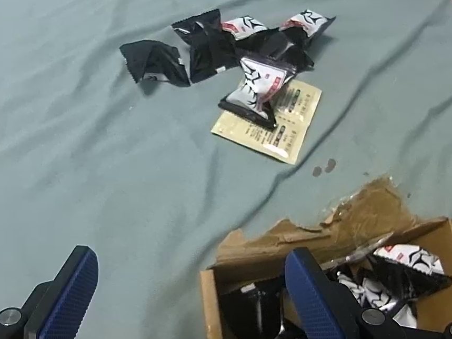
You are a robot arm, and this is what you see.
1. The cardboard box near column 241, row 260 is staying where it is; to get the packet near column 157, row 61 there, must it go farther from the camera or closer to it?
Closer.
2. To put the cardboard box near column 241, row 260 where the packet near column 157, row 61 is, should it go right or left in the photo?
Left.
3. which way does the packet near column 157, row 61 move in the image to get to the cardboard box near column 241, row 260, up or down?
Down.
